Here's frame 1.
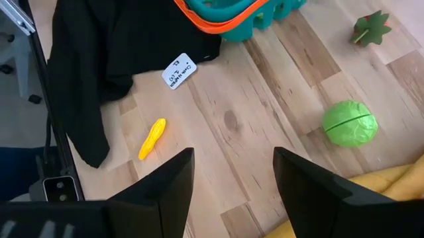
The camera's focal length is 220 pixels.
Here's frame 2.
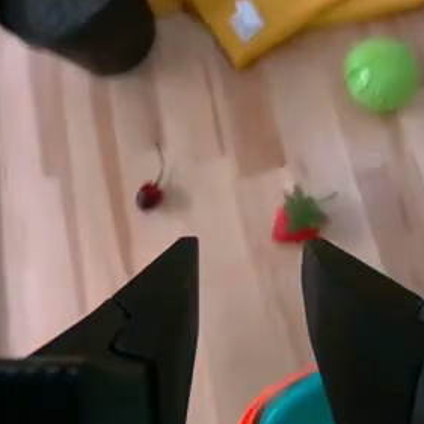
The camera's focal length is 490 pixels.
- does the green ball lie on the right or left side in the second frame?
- right
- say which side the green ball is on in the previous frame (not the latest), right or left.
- right
